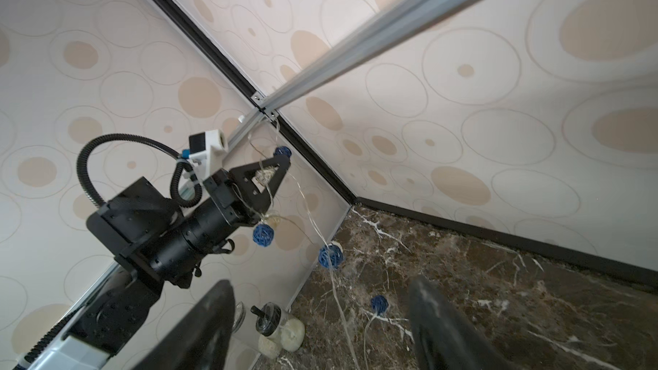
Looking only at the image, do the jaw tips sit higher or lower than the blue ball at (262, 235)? lower
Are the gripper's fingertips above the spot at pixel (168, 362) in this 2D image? yes
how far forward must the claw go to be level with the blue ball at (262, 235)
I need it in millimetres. 193
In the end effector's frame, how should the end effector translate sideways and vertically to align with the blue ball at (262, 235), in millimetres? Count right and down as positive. (-83, 162)
